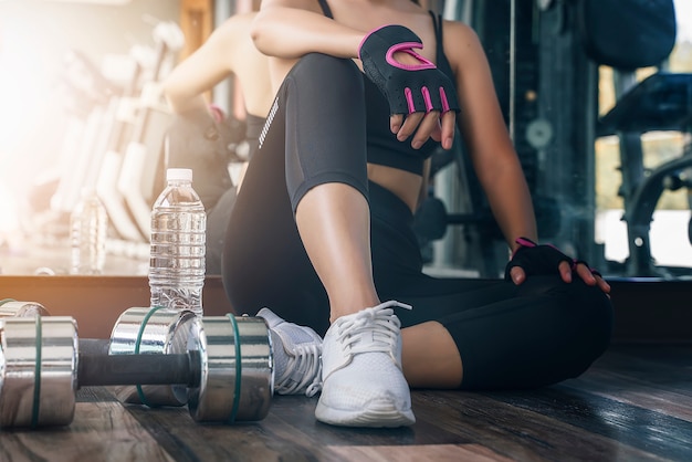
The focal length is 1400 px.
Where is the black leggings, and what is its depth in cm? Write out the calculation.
Location: (462, 306)
Edges: (253, 157), (578, 373)
Apparent size = √((578 - 253)² + (373 - 157)²) = 390 px
Real size ≈ 53.8 cm
Depth = focal length · real size / apparent size = 1400 · 53.8 / 390 = 193.1 cm
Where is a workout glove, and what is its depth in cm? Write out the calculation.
Location: (405, 76)
Edges: (366, 35), (444, 112)
Apparent size = √((444 - 366)² + (112 - 35)²) = 110 px
Real size ≈ 13.2 cm
Depth = focal length · real size / apparent size = 1400 · 13.2 / 110 = 168.0 cm
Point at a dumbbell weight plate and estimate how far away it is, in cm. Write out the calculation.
Location: (232, 369)
Edges: (230, 422), (233, 315)
Apparent size = √((233 - 230)² + (422 - 315)²) = 107 px
Real size ≈ 12.2 cm
Depth = focal length · real size / apparent size = 1400 · 12.2 / 107 = 159.6 cm
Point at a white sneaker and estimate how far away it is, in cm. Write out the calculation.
Location: (365, 371)
Edges: (363, 426), (367, 308)
Apparent size = √((367 - 363)² + (426 - 308)²) = 118 px
Real size ≈ 13.7 cm
Depth = focal length · real size / apparent size = 1400 · 13.7 / 118 = 162.5 cm
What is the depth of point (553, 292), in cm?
193.6
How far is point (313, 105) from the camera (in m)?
1.780
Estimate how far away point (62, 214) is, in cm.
273.8
